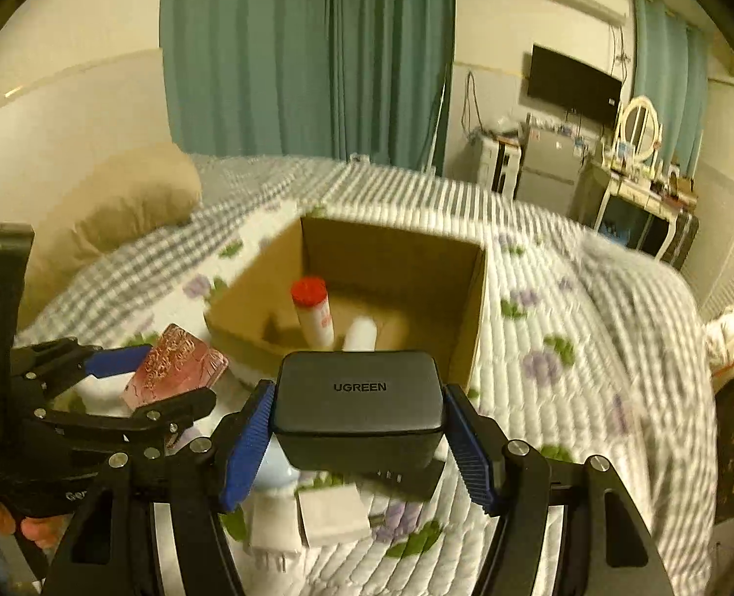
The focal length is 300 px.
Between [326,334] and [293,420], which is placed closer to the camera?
[293,420]

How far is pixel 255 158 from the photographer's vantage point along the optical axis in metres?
0.776

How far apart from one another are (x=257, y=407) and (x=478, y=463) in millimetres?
69

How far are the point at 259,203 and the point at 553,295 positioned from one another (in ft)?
1.706

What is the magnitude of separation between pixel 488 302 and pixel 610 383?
0.197m

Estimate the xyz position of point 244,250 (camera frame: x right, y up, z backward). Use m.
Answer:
(-0.190, 0.074, -0.439)

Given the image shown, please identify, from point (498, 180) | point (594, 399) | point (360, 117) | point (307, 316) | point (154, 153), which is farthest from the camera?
point (360, 117)

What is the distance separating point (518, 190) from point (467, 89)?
848mm

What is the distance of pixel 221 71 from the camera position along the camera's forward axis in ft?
3.174

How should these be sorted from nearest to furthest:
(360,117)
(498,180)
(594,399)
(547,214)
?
(594,399), (547,214), (498,180), (360,117)

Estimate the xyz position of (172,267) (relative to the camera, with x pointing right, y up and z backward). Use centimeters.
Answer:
(-25.6, 4.2, -33.9)

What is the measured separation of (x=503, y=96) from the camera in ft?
5.424

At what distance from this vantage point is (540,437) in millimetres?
209

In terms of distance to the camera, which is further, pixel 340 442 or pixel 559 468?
pixel 340 442

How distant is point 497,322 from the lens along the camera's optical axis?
0.345m

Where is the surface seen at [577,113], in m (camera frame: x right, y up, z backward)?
(1.516, 1.339, -1.474)

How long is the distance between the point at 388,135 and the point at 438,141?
1.320ft

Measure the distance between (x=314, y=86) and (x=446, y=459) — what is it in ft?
7.552

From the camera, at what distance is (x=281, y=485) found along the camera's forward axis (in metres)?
0.224

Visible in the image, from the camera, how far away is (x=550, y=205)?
173.4cm

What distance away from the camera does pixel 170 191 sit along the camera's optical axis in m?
0.323

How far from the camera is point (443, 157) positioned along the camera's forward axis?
2.115 meters

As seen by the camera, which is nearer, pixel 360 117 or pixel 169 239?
pixel 169 239
